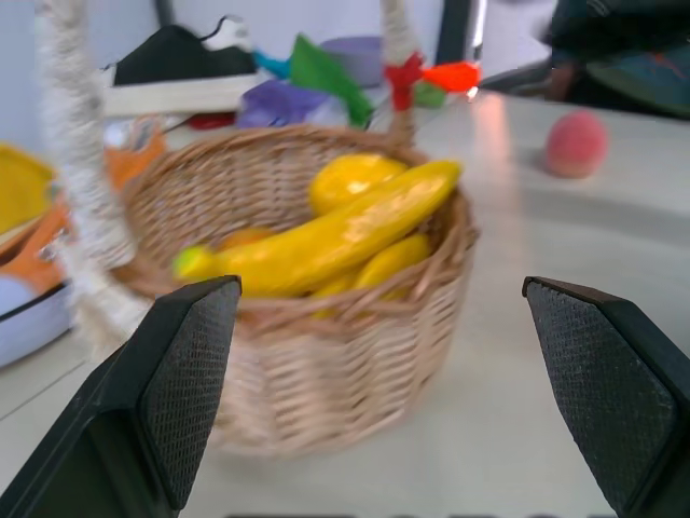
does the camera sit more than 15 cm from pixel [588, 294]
no

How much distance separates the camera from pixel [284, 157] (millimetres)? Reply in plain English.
Looking through the camera, pixel [284, 157] is about 305 mm away.

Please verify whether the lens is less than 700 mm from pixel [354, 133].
yes

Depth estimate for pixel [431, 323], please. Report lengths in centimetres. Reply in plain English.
In camera coordinates, pixel [431, 323] has a depth of 19.9 cm.

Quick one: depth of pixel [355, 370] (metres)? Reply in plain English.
From where the picture was taken, pixel [355, 370] is about 0.182 m away.

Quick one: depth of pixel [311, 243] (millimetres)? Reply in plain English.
From where the picture was taken, pixel [311, 243] is about 213 mm away.

